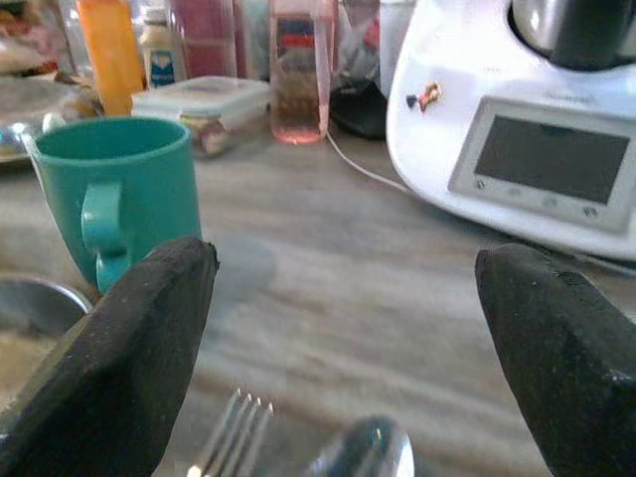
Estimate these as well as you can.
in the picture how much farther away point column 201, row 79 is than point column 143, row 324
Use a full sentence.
The distance from the camera to point column 201, row 79 minus the distance to point column 143, row 324 comes out to 44.2 cm.

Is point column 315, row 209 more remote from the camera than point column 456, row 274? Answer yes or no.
Yes

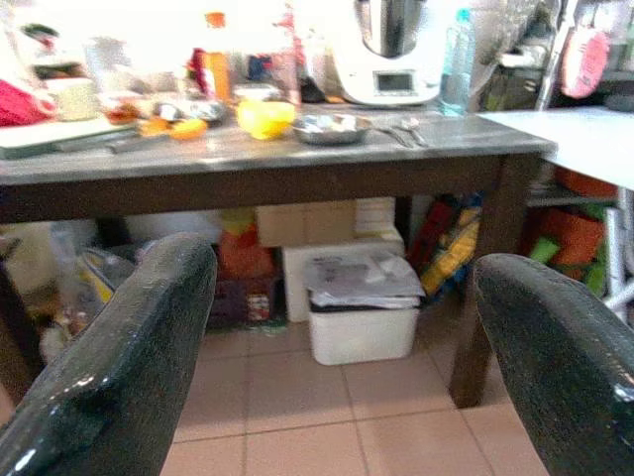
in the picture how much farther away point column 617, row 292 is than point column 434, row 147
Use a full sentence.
The distance from the camera to point column 617, row 292 minus the distance to point column 434, row 147 comes out to 15.3 cm.

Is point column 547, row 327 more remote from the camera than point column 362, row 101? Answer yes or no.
No

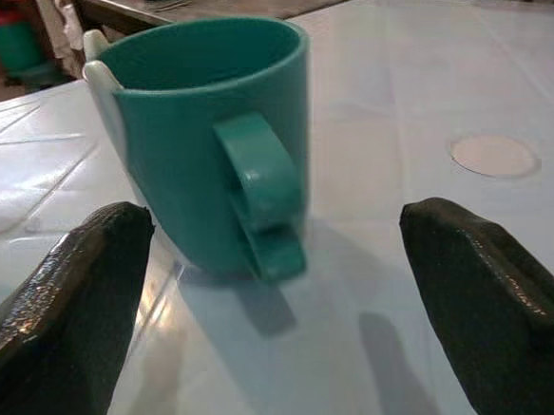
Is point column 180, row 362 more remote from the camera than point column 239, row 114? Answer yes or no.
Yes

